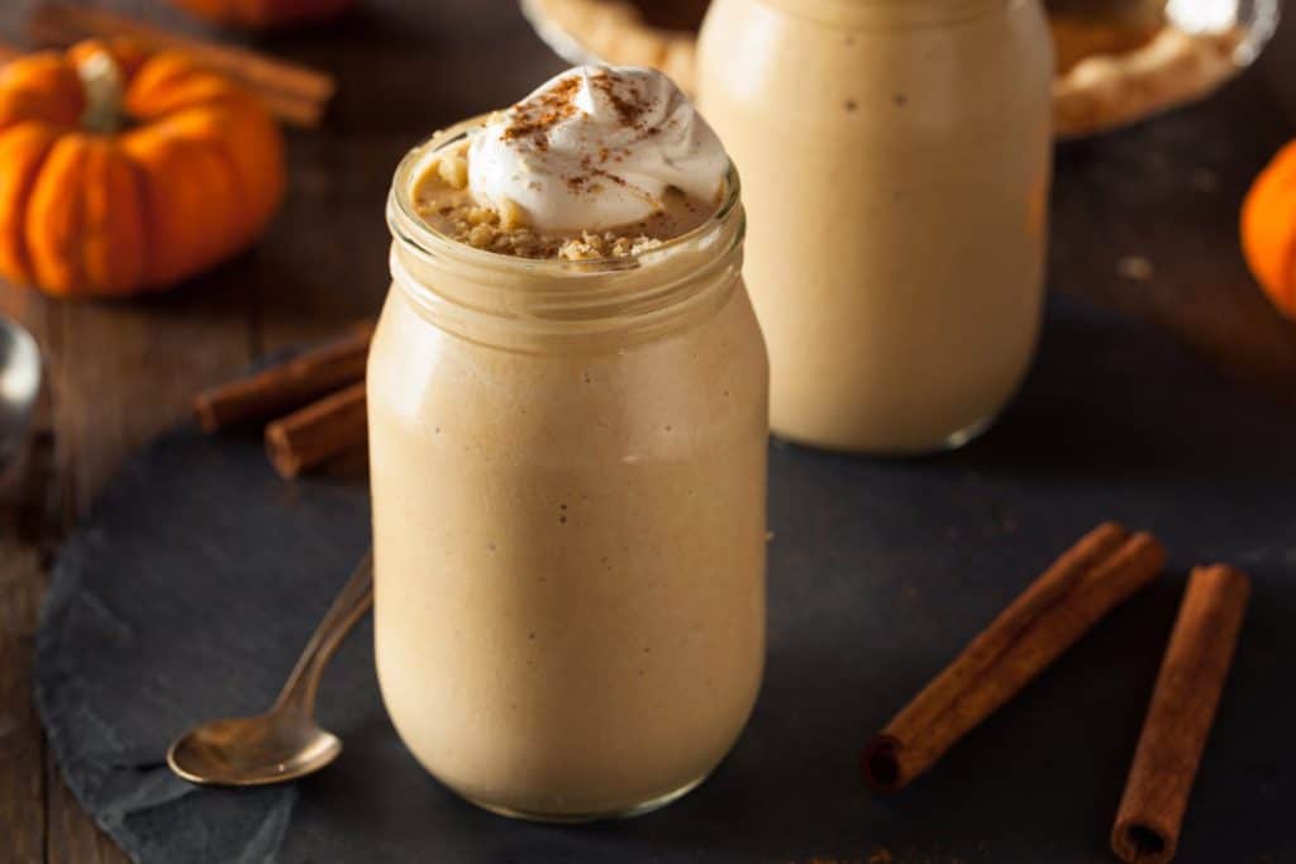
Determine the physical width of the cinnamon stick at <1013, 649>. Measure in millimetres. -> 14mm
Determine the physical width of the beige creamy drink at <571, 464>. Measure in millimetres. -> 71mm
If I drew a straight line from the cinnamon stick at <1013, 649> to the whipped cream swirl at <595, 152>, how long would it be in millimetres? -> 150mm
